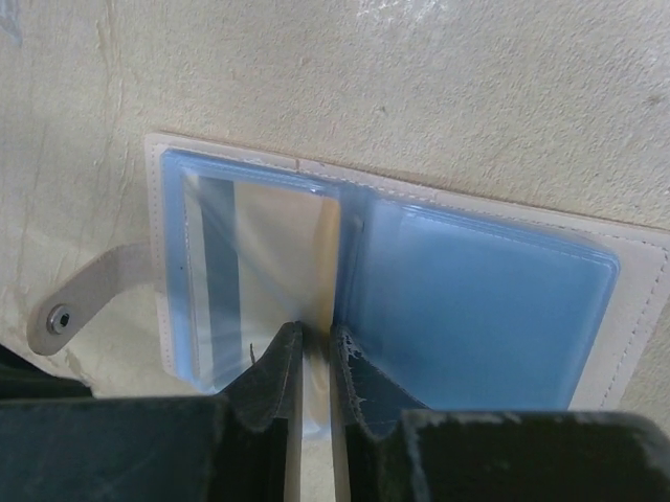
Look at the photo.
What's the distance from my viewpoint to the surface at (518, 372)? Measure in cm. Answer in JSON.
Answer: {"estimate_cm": 13.0}
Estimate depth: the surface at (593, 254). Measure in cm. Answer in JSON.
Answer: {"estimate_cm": 11.2}
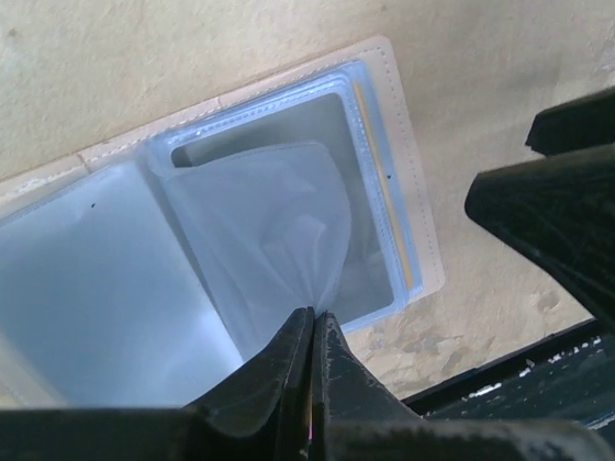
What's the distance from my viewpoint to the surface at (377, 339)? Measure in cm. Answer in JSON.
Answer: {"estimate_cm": 20.4}
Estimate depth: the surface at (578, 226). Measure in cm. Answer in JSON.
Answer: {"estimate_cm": 10.2}
